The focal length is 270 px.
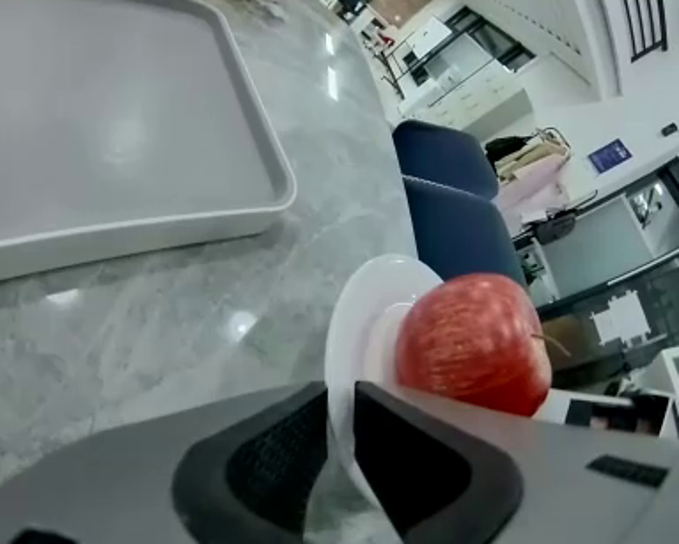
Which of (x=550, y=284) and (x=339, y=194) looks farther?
(x=550, y=284)

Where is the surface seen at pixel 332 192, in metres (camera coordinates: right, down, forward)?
(-0.007, -0.079, 0.259)

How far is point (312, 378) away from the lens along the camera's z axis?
17.0 cm

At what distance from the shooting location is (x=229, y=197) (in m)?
0.16

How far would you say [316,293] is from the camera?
0.650 ft

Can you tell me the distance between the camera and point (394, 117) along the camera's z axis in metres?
3.96

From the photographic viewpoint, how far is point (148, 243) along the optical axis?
0.381ft

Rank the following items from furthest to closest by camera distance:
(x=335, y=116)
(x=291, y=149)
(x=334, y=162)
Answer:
(x=335, y=116) > (x=334, y=162) > (x=291, y=149)

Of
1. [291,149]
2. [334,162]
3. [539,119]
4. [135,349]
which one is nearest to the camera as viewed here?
[135,349]

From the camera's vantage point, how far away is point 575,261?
2643 millimetres

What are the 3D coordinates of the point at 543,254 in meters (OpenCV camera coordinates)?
(2.590, -0.199, 2.923)

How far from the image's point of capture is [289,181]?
17.8 cm

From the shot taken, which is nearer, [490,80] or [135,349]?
[135,349]

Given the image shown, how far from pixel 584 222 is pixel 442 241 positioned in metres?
3.65

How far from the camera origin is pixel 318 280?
203mm

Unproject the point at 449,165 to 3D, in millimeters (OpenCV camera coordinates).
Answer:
(309, -297, 686)

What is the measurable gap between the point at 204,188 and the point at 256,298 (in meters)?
0.08

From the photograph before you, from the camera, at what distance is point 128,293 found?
11.4 centimetres

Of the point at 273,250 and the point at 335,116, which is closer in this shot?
the point at 273,250

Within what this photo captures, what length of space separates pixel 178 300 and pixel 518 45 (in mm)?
6107

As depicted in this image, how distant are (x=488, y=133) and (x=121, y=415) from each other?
4436 mm

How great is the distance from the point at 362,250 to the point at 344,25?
0.83 metres

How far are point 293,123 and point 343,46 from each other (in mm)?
447
